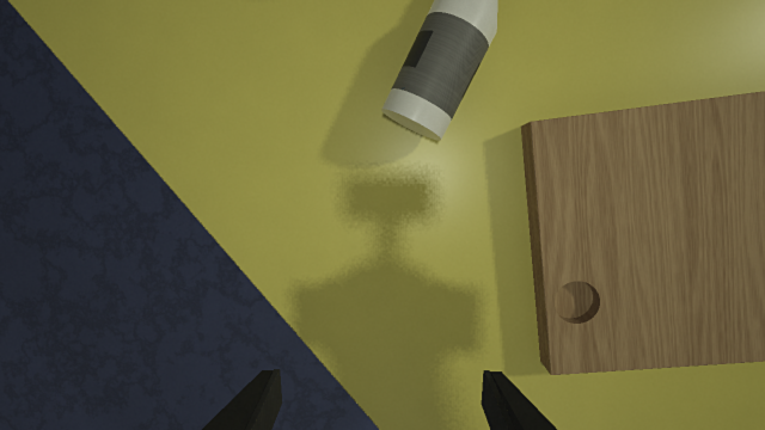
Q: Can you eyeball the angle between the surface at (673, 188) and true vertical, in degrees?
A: 90 deg
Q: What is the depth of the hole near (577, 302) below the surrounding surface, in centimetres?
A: 1.0 cm
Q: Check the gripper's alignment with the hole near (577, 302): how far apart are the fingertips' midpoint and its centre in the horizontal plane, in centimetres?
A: 13.2 cm
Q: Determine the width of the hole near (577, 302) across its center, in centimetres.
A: 3.2 cm
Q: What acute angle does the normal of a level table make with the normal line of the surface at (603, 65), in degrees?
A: 0 deg
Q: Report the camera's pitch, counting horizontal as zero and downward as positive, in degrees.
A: 83 deg
